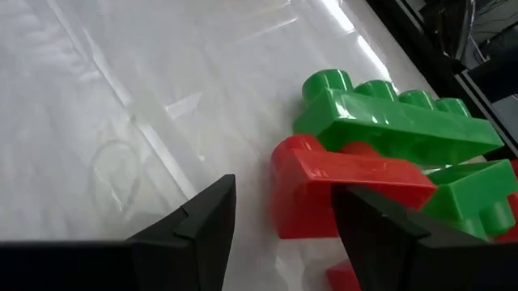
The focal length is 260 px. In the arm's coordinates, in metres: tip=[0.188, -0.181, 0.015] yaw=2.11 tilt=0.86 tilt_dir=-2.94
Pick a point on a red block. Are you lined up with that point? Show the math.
Red block: at (316, 206)
Where the gripper would land if lowered straight down: (284, 189)
Offset right in the image ≈ 0.011 m
Offset up in the image ≈ -0.008 m
Image right, in the arm's axes = (cos(yaw), sin(yaw)) = (cos(2.11), sin(2.11)) = (-0.513, 0.858)
Image up, in the arm's axes = (-sin(yaw), cos(yaw)) = (-0.858, -0.513)
Move = offset right × image right + offset up × image up = 0.011 × (-0.513, 0.858) + (-0.008) × (-0.858, -0.513) = (0.001, 0.014) m
Target = tip + move = (0.188, -0.181) + (0.001, 0.014) = (0.189, -0.167) m
Length of the move = √(0.001² + 0.014²) = 0.014 m
Lined up (within 0.02 m)? 0.014 < 0.02, so yes
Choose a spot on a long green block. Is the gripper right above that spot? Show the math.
Long green block: at (397, 117)
Where the gripper would land if lowered straight down: (284, 189)
Offset right in the image ≈ 0.060 m
Offset up in the image ≈ 0.041 m
Image right, in the arm's axes = (cos(yaw), sin(yaw)) = (cos(2.11), sin(2.11)) = (-0.513, 0.858)
Image up, in the arm's axes = (-sin(yaw), cos(yaw)) = (-0.858, -0.513)
Move = offset right × image right + offset up × image up = 0.060 × (-0.513, 0.858) + 0.041 × (-0.858, -0.513) = (-0.066, 0.030) m
Target = tip + move = (0.188, -0.181) + (-0.066, 0.030) = (0.122, -0.151) m
Length of the move = √((-0.066)² + 0.030²) = 0.072 m
Lined up (within 0.02 m)? 0.072 ≥ 0.02, so no
